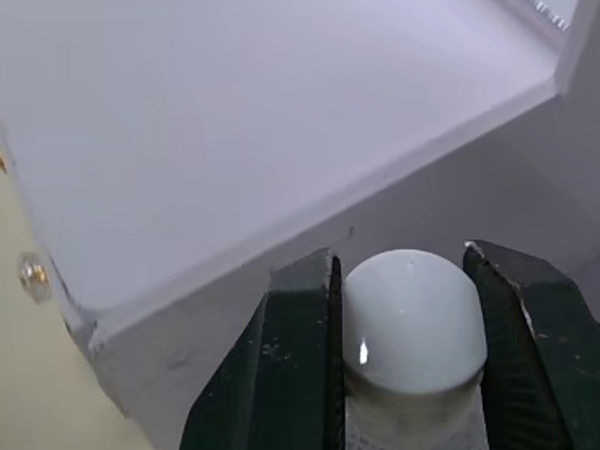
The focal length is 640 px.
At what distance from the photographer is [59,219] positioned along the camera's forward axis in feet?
0.417

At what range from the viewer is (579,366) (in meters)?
0.065

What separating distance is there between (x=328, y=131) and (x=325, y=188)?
0.016 m

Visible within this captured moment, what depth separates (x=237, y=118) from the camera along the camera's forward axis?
140 mm

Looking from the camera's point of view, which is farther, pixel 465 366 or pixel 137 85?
pixel 137 85

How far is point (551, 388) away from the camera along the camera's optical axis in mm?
63

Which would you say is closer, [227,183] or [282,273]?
[282,273]

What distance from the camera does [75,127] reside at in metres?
0.141

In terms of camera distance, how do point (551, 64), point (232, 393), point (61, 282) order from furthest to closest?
point (551, 64)
point (61, 282)
point (232, 393)

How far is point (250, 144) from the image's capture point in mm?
135

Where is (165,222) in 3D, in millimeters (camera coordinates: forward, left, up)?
(125, 26, 1)

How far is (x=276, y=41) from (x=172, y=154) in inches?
1.65

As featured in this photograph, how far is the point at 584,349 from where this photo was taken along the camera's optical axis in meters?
0.067

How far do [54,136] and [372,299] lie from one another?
8.7cm

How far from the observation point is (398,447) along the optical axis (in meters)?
0.091

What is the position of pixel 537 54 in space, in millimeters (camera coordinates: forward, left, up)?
(147, -56, 41)

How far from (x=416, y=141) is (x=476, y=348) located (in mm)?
61
